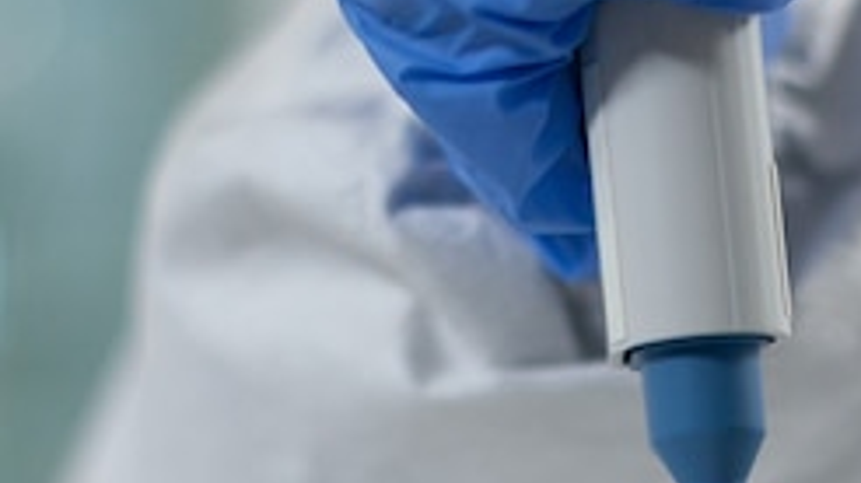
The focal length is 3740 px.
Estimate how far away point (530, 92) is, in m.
0.545
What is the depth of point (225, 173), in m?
0.669
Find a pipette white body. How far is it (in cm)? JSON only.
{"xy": [684, 176], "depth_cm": 51.0}
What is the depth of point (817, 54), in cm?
66.3
